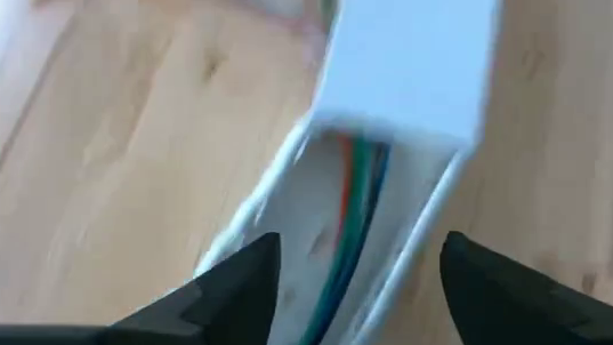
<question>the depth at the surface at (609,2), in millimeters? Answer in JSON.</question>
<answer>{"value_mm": 179}</answer>
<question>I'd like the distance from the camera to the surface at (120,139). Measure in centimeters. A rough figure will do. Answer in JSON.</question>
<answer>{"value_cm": 16}</answer>
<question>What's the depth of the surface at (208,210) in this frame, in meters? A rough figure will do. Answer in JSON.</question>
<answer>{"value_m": 0.15}</answer>
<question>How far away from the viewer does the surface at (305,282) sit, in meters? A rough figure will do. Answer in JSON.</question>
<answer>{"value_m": 0.14}</answer>
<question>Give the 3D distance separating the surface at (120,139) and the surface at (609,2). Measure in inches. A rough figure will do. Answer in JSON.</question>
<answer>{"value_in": 9}</answer>
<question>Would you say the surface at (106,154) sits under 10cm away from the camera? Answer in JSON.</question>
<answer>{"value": false}</answer>
